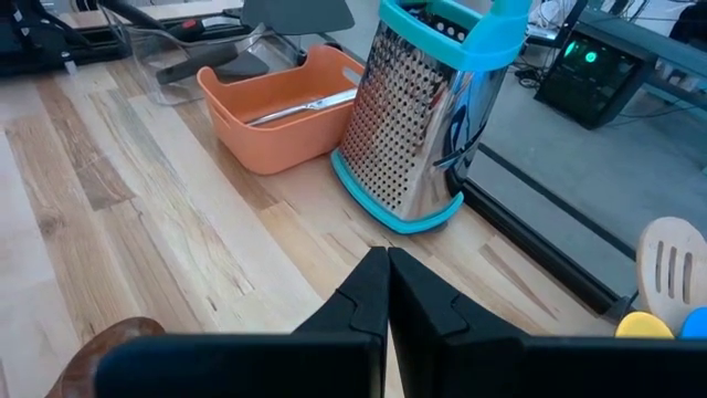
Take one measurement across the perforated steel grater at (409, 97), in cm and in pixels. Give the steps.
True size ≈ 12.7 cm
Edge pixels: (361, 82), (485, 123)
Apparent size = √((485 - 361)² + (123 - 82)²) = 131 px
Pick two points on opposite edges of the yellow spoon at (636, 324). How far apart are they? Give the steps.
True size ≈ 3.1 cm
Edge pixels: (619, 324), (666, 325)
Apparent size = √((666 - 619)² + (325 - 324)²) = 47 px
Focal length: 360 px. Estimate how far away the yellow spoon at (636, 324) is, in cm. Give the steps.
Depth = focal length × true size / apparent size = 360 × 3.1 / 47 = 23.7 cm
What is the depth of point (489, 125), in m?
2.284
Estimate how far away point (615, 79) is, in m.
2.258
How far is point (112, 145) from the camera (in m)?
0.424
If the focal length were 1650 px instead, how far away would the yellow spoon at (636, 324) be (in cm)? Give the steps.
Depth = focal length × true size / apparent size = 1650 × 3.1 / 47 = 108.8 cm
